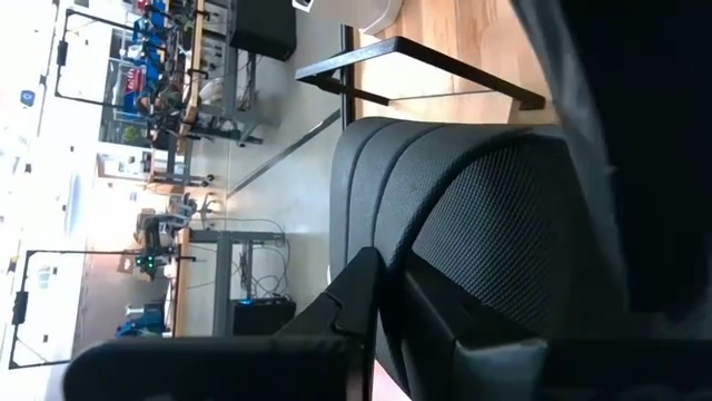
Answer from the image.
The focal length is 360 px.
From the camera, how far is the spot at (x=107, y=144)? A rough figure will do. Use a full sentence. The distance between the lens and the spot at (x=107, y=144) is 3.6 m.
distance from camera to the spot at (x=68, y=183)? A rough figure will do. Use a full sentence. From where the picture was taken, the spot at (x=68, y=183) is about 3.4 m away.
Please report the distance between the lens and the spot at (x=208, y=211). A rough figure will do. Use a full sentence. Along the camera's viewing axis, the spot at (x=208, y=211) is 4.3 m out.
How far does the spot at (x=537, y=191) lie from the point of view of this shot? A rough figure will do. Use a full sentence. From the lens, the spot at (x=537, y=191) is about 0.1 m away.
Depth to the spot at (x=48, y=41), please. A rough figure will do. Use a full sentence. The estimated depth of the spot at (x=48, y=41) from the camera is 3.4 m.
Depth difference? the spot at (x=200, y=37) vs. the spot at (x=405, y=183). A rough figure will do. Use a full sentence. Compared with the spot at (x=405, y=183), the spot at (x=200, y=37) is farther from the lens by 3.2 m.
